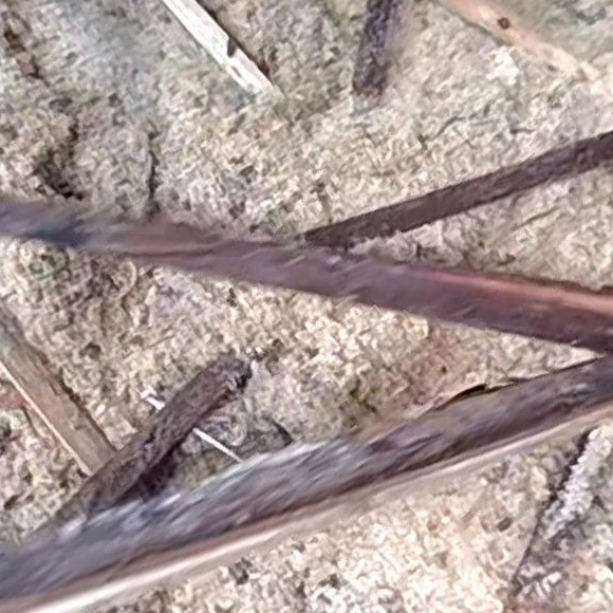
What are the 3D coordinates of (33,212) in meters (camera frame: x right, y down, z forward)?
(-0.110, -0.038, 0.328)

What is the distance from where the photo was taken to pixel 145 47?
543 mm

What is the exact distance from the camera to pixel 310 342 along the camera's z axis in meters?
0.438

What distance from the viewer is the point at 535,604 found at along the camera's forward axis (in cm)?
37.2

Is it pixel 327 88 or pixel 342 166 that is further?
pixel 327 88

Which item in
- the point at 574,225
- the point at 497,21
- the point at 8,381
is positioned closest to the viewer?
the point at 8,381

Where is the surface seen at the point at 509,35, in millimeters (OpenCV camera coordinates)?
(135, -180, 536)

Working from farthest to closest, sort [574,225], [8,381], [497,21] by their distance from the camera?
[497,21] → [574,225] → [8,381]

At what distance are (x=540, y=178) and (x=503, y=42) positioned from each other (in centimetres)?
11.5

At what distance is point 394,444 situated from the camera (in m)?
0.255

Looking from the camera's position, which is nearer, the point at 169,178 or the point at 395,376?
the point at 395,376

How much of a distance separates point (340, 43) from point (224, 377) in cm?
25.6

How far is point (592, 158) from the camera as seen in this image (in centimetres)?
48.8

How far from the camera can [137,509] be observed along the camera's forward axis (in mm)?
227

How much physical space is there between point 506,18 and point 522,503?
32.0 cm

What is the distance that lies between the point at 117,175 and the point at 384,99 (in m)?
0.179

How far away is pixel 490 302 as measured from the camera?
33.5 centimetres

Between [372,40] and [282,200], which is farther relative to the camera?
[372,40]

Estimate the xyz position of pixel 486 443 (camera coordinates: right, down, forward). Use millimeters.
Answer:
(59, 44, 268)

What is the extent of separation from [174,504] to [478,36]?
420mm

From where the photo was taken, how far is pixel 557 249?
0.478m

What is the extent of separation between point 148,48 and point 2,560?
1.349 feet

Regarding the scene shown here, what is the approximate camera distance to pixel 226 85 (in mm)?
505
